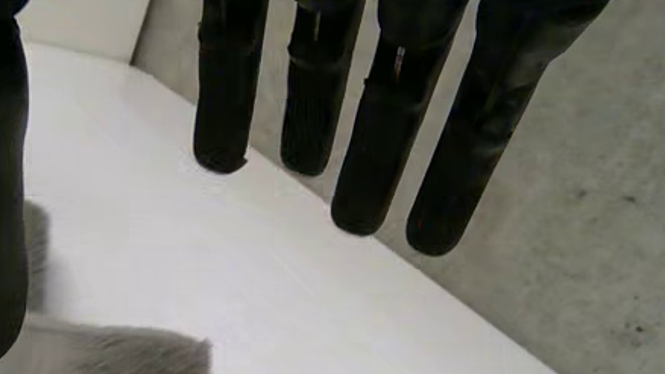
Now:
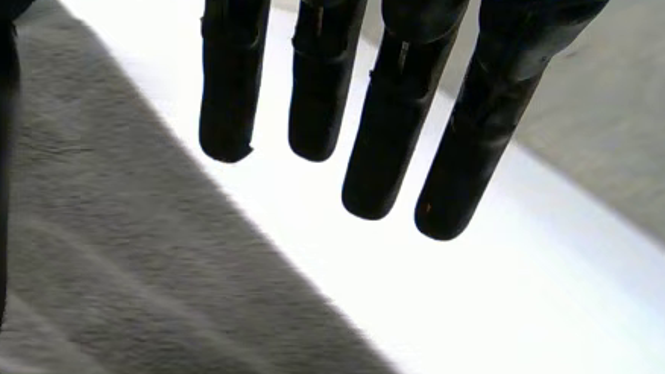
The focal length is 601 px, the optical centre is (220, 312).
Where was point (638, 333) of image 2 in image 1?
[375, 332]
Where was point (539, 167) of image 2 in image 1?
[308, 196]
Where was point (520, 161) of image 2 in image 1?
[291, 192]
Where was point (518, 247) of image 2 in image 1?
[282, 266]
